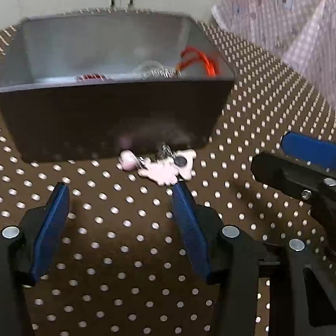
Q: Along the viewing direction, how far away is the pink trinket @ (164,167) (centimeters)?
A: Roughly 15.6 centimeters.
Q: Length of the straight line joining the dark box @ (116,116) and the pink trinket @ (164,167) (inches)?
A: Roughly 1.9 inches.
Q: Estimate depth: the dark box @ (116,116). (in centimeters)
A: Roughly 12.8 centimeters.
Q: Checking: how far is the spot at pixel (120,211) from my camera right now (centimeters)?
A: Roughly 14.2 centimeters.
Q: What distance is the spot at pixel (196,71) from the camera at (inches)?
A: Roughly 6.8 inches.
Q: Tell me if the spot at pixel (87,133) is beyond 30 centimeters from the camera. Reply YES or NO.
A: NO.
